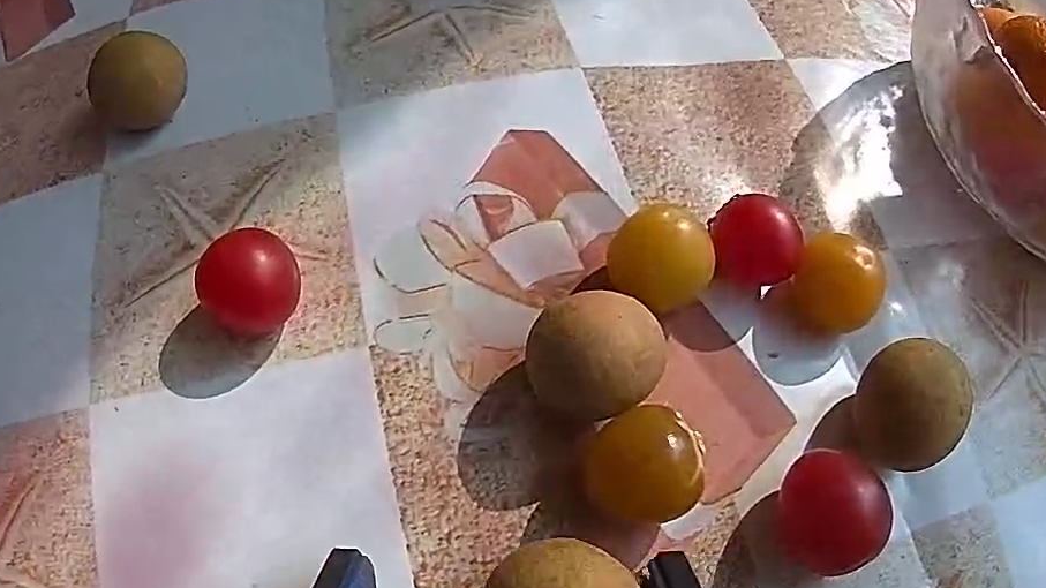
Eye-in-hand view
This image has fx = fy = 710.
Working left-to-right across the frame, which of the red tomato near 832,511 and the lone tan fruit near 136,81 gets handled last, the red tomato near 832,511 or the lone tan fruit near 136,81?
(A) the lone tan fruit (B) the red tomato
B

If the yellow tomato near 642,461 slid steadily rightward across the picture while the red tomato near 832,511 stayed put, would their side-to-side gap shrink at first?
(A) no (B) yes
B

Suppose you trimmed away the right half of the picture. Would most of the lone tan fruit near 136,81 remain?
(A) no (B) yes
B

